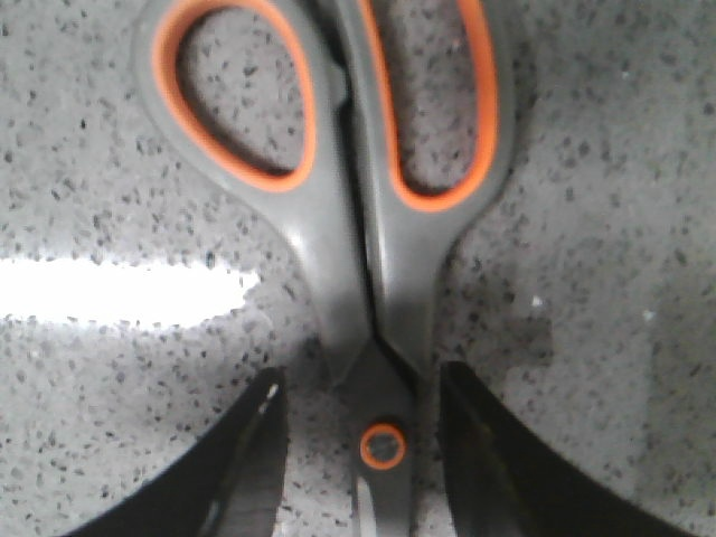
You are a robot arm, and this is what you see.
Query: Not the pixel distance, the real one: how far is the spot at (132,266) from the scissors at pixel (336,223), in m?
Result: about 0.050 meters
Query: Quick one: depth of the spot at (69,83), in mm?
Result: about 124 millimeters
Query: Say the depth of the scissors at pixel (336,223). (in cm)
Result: about 12.0 centimeters
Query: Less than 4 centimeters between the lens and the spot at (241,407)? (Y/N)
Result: N
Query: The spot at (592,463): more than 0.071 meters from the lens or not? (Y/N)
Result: Y
